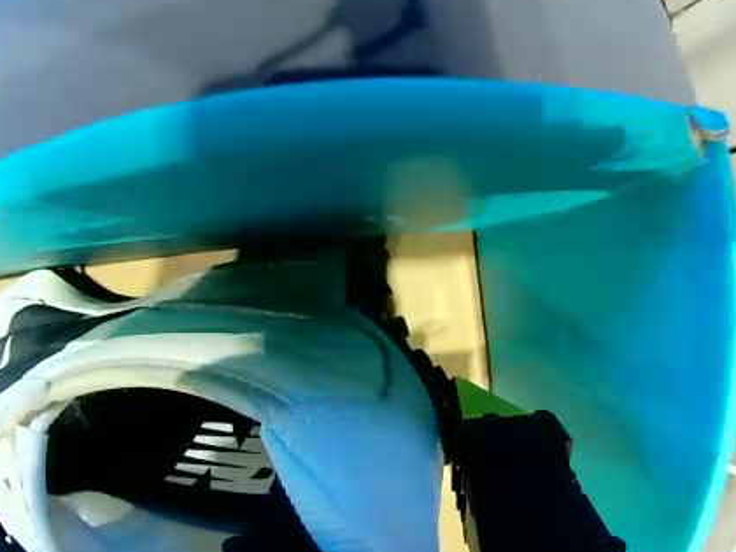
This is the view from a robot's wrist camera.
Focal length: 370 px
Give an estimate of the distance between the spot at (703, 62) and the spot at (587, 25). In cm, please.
My estimate is 125.9 cm.
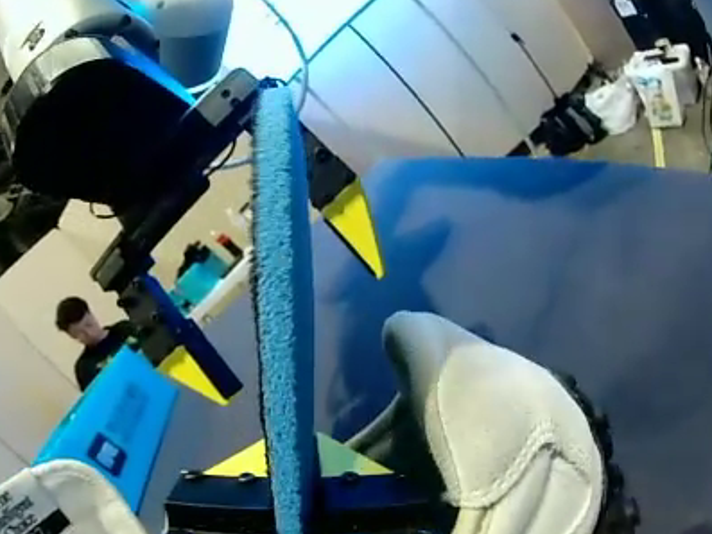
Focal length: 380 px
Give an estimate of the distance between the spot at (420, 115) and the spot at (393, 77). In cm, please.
My estimate is 26.3 cm.
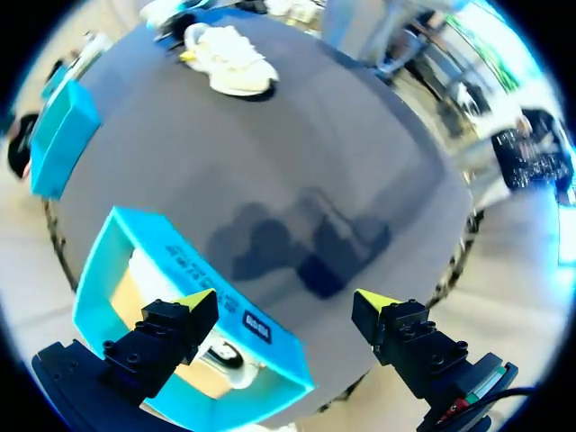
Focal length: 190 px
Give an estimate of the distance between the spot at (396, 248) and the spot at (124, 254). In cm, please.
My estimate is 54.8 cm.
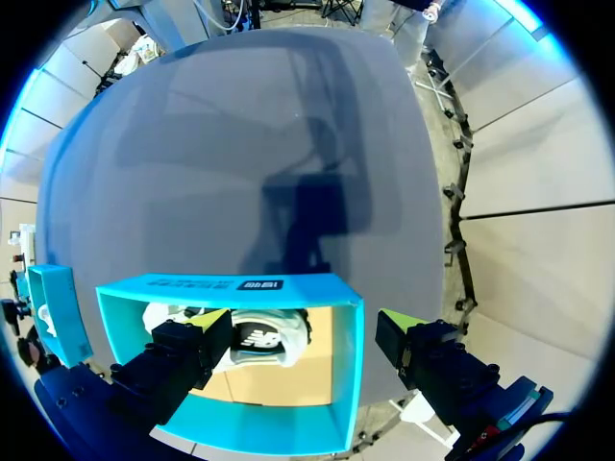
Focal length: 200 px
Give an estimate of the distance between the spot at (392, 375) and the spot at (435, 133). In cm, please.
My estimate is 158.5 cm.
